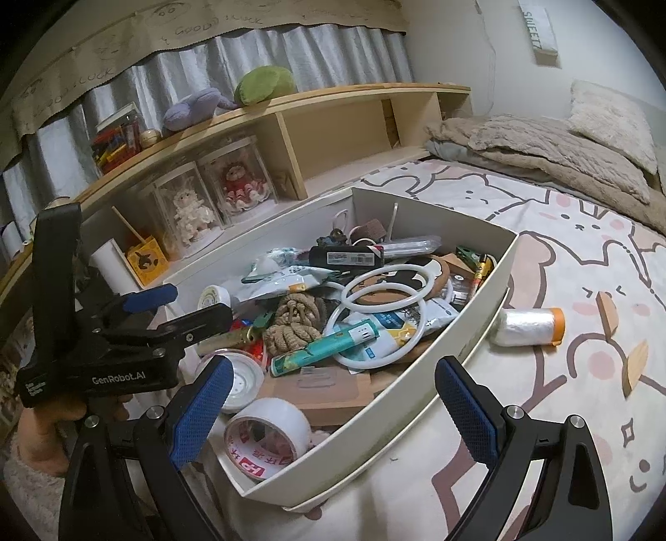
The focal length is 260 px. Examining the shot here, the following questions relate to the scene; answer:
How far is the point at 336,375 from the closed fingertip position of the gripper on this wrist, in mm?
43

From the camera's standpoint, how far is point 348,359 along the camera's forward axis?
0.572ft

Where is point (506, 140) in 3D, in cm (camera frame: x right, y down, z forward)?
(53.8, -45.8, 57.8)

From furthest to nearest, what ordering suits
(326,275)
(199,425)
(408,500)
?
(326,275), (408,500), (199,425)

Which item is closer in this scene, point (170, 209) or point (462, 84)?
point (170, 209)

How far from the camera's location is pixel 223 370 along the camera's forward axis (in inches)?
4.01

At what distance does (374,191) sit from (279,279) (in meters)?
0.21

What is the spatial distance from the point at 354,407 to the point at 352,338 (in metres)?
0.05

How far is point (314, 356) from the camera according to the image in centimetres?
17.3

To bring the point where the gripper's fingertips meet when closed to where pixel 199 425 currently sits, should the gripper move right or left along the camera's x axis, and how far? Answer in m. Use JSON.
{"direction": "left", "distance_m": 0.051}

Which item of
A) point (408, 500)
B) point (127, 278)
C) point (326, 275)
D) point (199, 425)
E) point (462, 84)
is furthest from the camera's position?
point (462, 84)

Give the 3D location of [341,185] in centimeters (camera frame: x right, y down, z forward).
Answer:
(1.8, -28.3, 68.6)

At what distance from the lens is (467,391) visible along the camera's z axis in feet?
0.27

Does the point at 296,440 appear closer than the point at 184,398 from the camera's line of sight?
No

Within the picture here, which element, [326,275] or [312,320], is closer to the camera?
[312,320]

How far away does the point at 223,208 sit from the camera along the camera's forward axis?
617mm

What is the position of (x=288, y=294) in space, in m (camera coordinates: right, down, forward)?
(-0.042, 0.007, 0.225)

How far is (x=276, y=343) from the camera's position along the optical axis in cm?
19.4

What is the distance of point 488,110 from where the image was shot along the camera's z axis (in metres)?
0.86

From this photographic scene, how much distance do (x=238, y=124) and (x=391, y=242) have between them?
467 millimetres

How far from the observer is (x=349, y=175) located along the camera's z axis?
75.1cm

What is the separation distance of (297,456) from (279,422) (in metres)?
0.02

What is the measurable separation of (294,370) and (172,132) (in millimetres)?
535

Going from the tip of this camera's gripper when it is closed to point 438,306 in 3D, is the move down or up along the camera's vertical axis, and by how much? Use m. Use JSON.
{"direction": "up", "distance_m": 0.021}

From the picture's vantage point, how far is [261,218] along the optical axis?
2.015 ft

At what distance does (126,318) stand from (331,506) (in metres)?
0.23

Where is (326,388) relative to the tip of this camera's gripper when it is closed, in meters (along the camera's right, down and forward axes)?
(-0.007, 0.028, 0.024)
